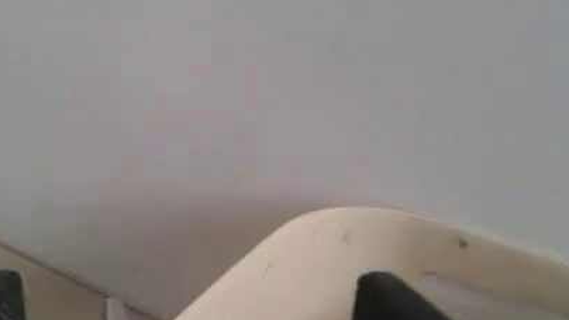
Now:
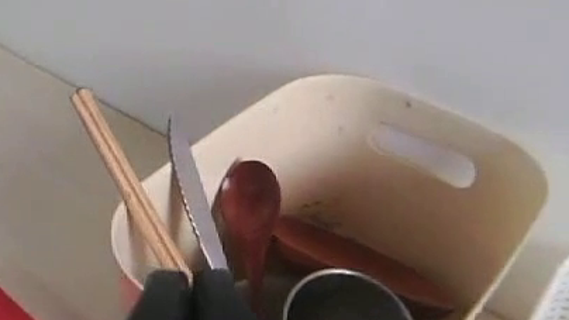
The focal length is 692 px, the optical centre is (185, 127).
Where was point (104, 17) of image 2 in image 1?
[25, 150]
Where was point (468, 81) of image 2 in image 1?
[557, 203]
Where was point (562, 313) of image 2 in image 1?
out of view
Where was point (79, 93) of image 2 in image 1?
out of view
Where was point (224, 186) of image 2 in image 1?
out of view
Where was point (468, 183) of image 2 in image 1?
out of view
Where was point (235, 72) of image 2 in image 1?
[204, 211]
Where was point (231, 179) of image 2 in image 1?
out of view
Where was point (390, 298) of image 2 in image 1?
out of view
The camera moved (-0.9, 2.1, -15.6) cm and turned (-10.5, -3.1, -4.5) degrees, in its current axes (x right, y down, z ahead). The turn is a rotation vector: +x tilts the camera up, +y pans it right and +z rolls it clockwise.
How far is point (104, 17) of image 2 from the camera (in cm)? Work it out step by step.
Match in image 1: (25, 150)
Lens distortion: small
Without the rotation = (25, 150) rotated by (10.5, 3.1, 4.5) degrees = (66, 12)
Shift in x = 66 - 104 = -38 px
Pixels from centre = 66 - 185 = -119 px
Depth = (focal length * move right - pixels from centre * move ahead) / shift = (692 * (-0.9) - (-119) * (-15.6)) / (-38) = (-622.8 - 1856.4) / (-38) = -2479.2 / (-38) = 65.2 cm
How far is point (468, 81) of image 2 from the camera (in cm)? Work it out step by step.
Match in image 1: (557, 203)
Lens distortion: small
Without the rotation = (557, 203) rotated by (10.5, 3.1, 4.5) degrees = (601, 107)
Shift in x = 601 - 468 = 133 px
Pixels from centre = 601 - 185 = 416 px
Depth = (focal length * move right - pixels from centre * move ahead) / shift = (692 * (-0.9) - 416 * (-15.6)) / 133 = (-622.8 - (-6489.6)) / 133 = 5866.8 / 133 = 44.1 cm
